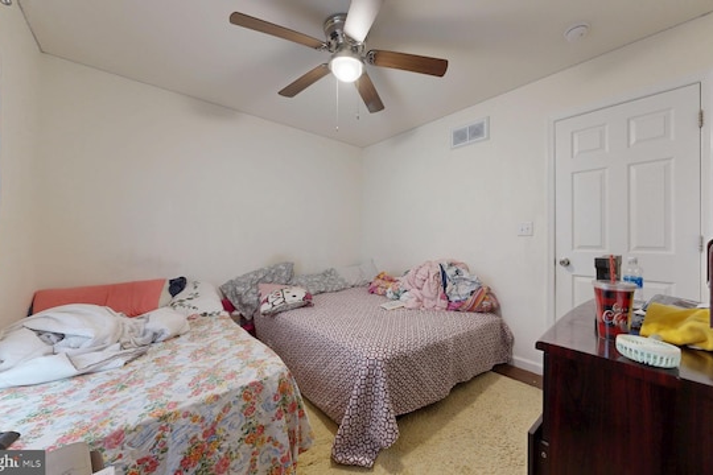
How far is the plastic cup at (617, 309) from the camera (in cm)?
71.9
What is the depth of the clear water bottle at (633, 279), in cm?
116.5
